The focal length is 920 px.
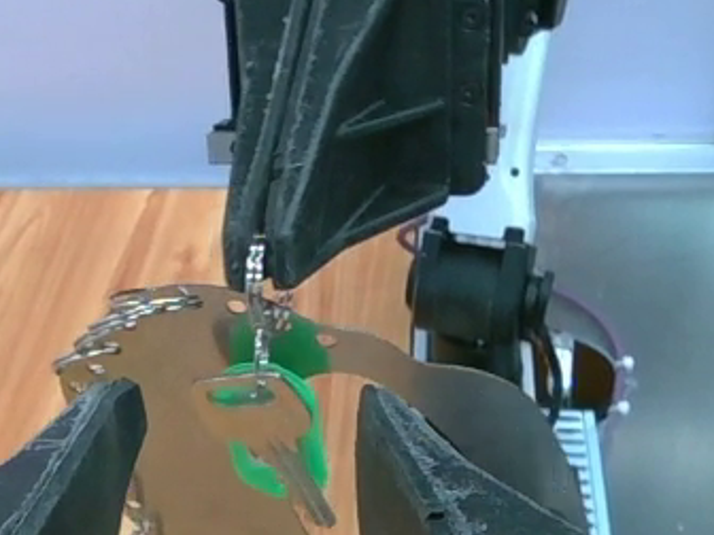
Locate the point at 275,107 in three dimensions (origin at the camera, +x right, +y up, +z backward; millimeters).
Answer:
(-17, 32, -187)

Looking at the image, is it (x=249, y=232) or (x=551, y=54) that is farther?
(x=551, y=54)

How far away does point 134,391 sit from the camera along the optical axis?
14.6 cm

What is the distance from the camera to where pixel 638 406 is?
68.0 centimetres

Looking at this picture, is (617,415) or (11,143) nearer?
(617,415)

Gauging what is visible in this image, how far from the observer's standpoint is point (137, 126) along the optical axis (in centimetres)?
93.5

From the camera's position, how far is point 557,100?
88.9 centimetres

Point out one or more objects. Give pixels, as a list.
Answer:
- thin silvery keyring (168,344)

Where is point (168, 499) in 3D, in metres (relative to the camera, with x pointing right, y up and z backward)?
(-0.042, -0.051, -0.197)

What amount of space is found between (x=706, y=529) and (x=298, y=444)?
0.49 meters

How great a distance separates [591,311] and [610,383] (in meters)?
0.07

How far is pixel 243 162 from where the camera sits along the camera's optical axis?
0.603ft

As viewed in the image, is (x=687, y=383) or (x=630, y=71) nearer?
(x=687, y=383)

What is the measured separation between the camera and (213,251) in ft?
2.71

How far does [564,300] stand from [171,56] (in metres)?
0.43

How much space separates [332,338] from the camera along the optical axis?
0.597 feet

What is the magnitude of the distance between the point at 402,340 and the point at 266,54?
55.4cm

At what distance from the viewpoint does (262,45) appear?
0.648 ft
